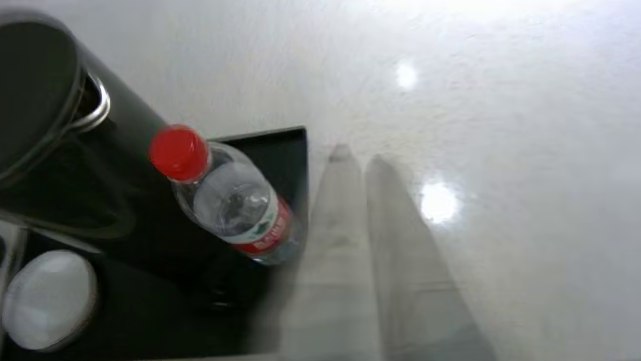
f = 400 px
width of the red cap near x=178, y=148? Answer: My estimate is 3.5 cm.
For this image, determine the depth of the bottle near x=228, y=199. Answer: It's about 28.9 cm away.
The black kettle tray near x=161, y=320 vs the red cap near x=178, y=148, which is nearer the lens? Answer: The red cap, I think.
